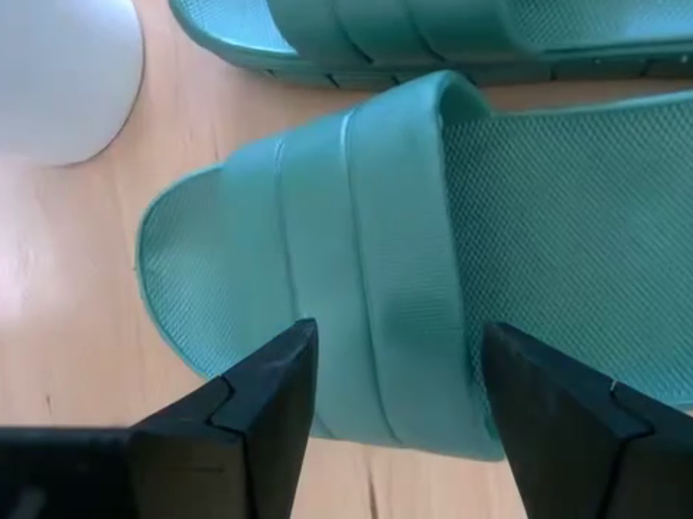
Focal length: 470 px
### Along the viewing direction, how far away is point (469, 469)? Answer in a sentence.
The camera is 16.4 cm from point (469, 469).

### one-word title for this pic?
Slippers

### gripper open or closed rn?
open, jaws apart

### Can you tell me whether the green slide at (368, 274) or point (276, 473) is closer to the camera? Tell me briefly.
Closer: point (276, 473)

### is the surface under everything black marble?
No, it's a light wood-look surface.

